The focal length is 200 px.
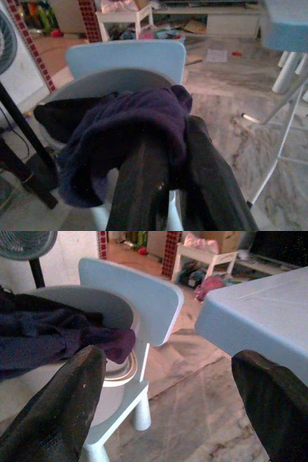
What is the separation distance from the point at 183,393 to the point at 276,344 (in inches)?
37.09

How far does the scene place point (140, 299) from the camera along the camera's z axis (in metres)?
0.57

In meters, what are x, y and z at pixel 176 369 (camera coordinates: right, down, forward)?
(0.139, 0.158, 1.209)

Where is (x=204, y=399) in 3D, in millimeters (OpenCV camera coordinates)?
(275, 302, 1057)

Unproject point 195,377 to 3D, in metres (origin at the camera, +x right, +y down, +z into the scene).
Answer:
(0.249, 0.204, 1.174)

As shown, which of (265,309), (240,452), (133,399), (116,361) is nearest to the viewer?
(265,309)

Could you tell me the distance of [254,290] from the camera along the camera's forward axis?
257mm

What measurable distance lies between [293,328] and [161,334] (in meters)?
0.40

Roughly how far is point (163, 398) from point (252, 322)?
902 mm

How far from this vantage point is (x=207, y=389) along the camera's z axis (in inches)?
43.66

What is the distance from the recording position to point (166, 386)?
1096 mm

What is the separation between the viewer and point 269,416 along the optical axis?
7.2 cm

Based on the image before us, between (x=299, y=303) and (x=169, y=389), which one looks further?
(x=169, y=389)

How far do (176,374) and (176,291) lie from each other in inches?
29.58

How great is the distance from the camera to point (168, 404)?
100.9 centimetres

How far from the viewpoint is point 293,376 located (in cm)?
7.1

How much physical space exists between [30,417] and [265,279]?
34.8 cm

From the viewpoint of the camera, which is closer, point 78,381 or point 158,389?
point 78,381

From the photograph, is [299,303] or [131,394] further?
[131,394]

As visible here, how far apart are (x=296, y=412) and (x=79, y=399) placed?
2.87 inches

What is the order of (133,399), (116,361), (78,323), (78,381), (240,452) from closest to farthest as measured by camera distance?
(78,381)
(116,361)
(78,323)
(133,399)
(240,452)

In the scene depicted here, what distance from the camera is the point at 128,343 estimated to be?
0.37m

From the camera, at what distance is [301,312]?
21.9 cm
